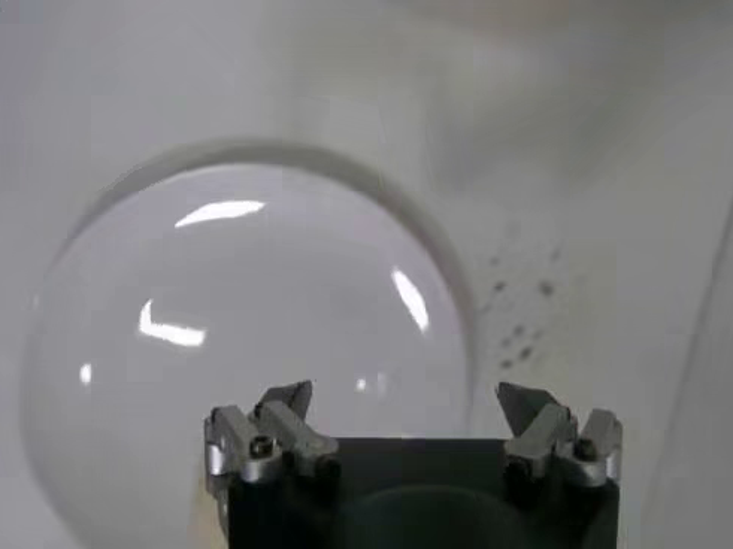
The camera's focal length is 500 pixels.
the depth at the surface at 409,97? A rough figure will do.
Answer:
39 cm
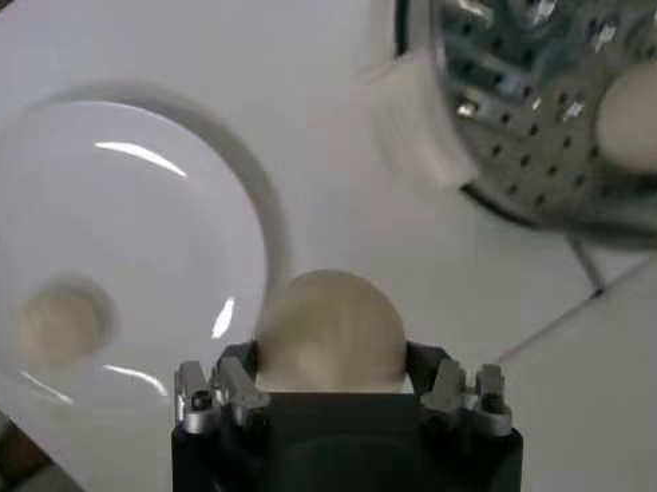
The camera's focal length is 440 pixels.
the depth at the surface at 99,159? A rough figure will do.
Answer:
42 cm
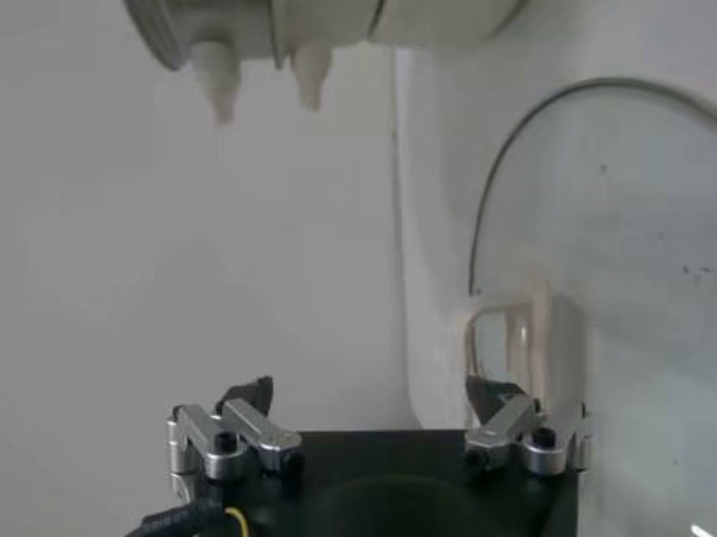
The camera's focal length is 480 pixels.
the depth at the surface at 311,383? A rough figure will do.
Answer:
70 cm
